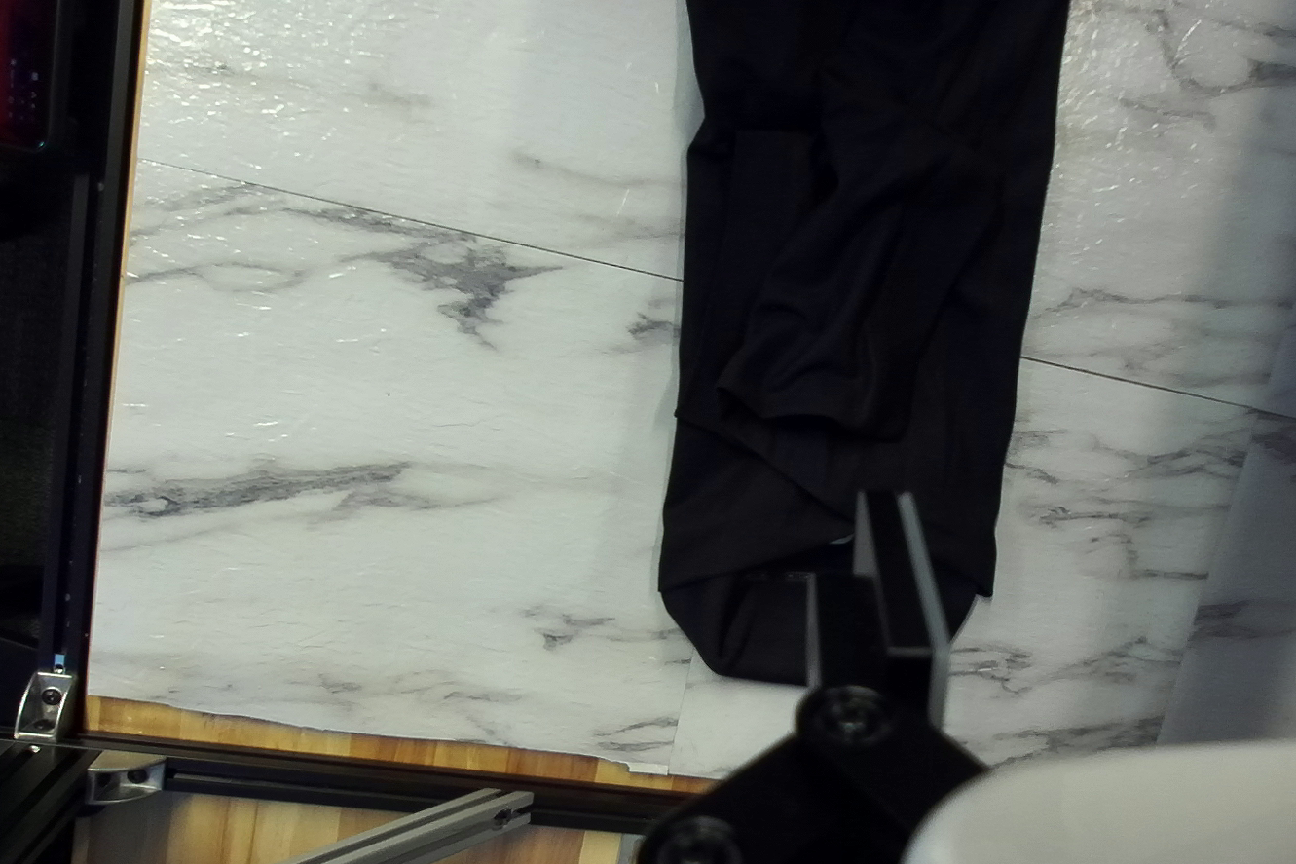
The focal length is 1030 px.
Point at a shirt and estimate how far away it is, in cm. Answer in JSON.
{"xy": [869, 276], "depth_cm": 51.0}
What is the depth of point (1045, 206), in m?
0.561
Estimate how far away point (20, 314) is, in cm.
118.8
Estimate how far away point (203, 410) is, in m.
0.506
